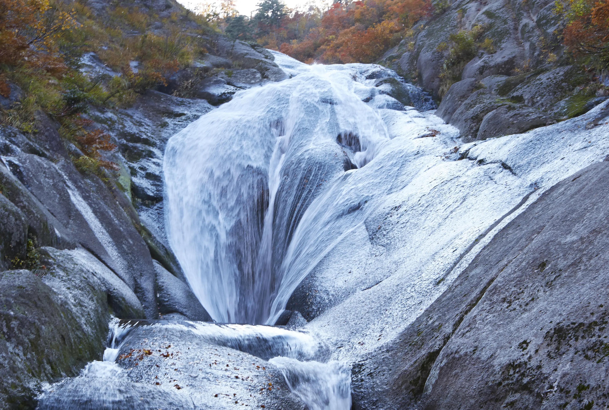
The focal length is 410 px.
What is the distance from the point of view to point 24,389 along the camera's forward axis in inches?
125

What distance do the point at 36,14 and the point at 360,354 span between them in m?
10.6

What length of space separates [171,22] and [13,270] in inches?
707

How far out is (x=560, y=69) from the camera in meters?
9.76

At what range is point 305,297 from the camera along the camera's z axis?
21.5 ft

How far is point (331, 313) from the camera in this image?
5789 millimetres

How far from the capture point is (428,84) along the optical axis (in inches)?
610

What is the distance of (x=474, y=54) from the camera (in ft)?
45.7

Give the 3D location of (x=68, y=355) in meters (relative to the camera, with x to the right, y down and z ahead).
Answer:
(-2.24, 1.43, 3.90)

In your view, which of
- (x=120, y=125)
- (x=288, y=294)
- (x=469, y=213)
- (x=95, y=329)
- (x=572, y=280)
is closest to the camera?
(x=572, y=280)

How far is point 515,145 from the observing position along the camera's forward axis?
641 centimetres

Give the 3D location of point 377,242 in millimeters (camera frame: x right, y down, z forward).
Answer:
(1182, 598, 6613)

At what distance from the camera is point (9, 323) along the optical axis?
11.2ft

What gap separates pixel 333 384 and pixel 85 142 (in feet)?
23.5

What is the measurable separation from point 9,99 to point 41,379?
564 centimetres

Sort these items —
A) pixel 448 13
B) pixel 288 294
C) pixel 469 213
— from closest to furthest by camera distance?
pixel 469 213 < pixel 288 294 < pixel 448 13

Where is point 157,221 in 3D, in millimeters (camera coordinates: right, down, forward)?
(-3570, 393, 9969)

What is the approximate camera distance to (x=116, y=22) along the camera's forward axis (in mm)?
17016

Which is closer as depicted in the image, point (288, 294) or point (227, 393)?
point (227, 393)

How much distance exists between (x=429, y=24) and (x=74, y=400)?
19785mm

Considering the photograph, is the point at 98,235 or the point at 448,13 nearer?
the point at 98,235

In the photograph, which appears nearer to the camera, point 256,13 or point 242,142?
point 242,142

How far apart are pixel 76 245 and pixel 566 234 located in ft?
19.9
